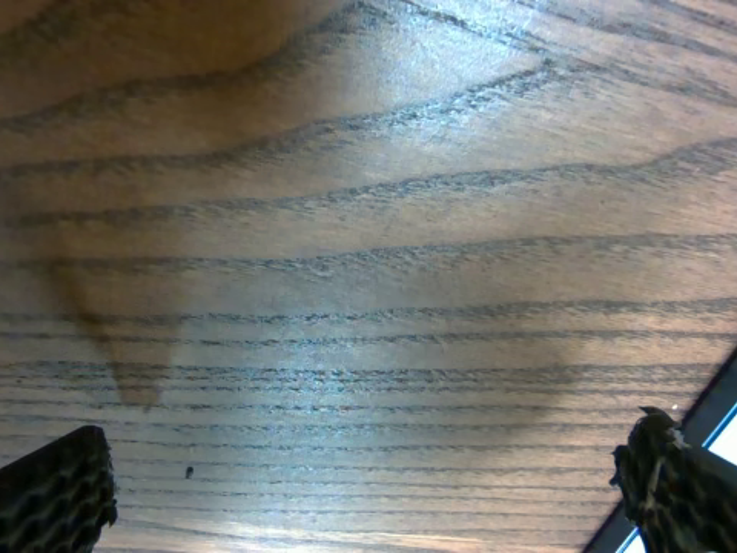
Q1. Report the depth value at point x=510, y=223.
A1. 0.098 m

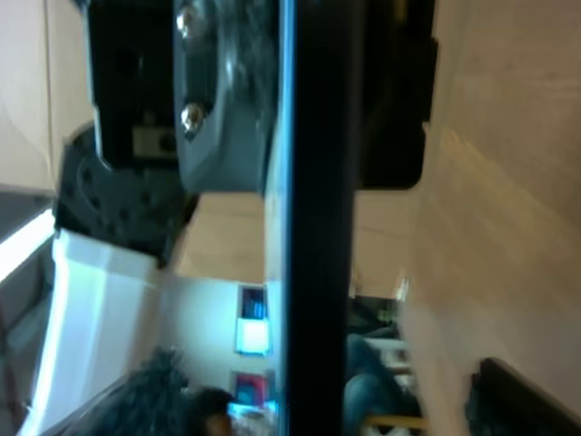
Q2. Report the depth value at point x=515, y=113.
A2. 0.492 m

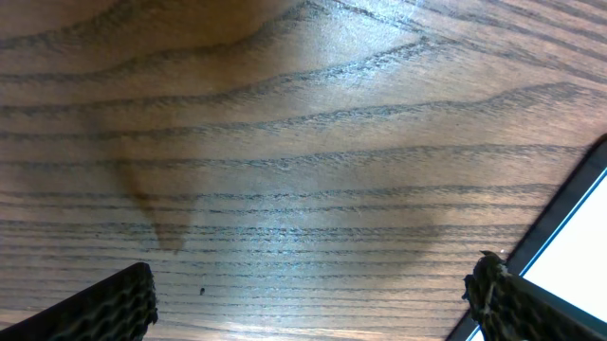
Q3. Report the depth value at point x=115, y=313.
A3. 0.078 m

